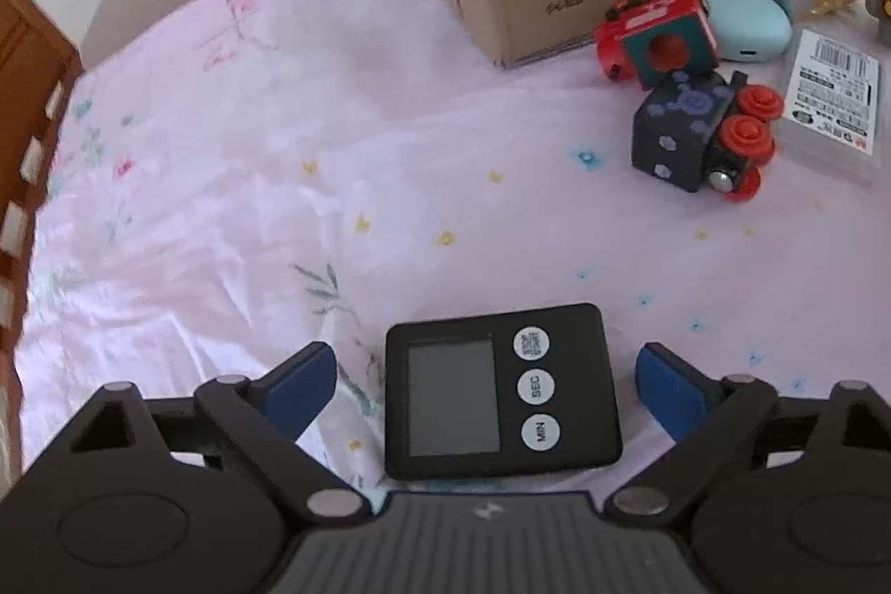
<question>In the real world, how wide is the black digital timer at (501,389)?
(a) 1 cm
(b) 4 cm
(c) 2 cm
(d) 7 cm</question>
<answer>d</answer>
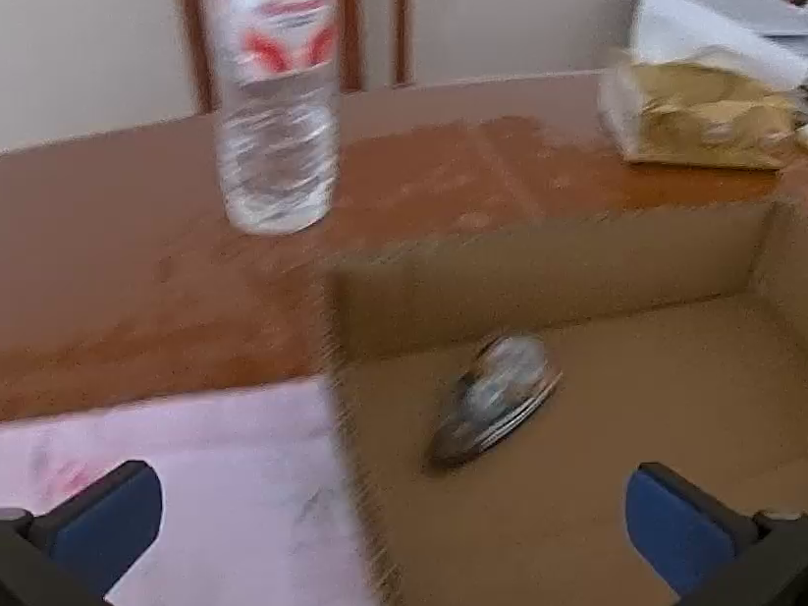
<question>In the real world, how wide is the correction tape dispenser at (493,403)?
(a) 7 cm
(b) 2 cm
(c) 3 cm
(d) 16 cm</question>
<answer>c</answer>
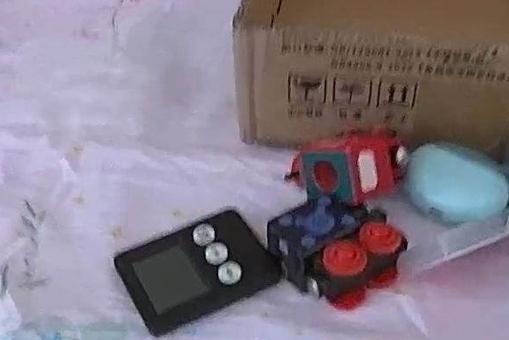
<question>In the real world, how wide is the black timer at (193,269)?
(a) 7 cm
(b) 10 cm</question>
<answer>a</answer>
